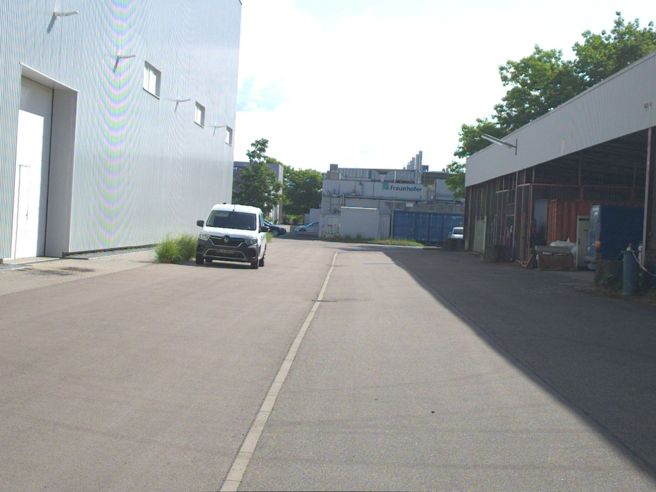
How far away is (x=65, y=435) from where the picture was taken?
9521 mm

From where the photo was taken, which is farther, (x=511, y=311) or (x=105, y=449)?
(x=511, y=311)

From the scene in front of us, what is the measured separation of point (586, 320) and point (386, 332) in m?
4.84

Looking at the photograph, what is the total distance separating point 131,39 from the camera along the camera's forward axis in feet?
141

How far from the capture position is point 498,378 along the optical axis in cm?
1418

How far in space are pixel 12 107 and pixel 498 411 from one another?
19.7m

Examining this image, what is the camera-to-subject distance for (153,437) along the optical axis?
9.77m

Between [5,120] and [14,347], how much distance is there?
48.3 feet

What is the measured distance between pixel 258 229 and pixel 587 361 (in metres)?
24.8

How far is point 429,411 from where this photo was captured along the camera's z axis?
11678mm

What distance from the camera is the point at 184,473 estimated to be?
8575 millimetres

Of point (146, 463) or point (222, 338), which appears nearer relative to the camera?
point (146, 463)

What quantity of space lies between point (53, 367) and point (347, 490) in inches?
219

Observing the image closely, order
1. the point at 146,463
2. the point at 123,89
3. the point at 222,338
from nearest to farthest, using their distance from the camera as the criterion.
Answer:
the point at 146,463
the point at 222,338
the point at 123,89

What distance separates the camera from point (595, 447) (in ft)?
31.9

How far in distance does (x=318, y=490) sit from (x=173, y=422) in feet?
8.39

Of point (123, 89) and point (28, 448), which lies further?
point (123, 89)

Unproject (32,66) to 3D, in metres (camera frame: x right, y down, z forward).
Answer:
(-6.43, -3.89, 30.46)

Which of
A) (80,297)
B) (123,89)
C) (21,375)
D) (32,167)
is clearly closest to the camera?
(21,375)

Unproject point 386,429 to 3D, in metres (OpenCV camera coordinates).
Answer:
(0.44, 1.38, 10.61)

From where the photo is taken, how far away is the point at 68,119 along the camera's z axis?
121ft

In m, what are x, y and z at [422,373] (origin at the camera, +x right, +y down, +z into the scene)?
(0.98, 1.30, 14.50)

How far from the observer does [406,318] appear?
22.8m
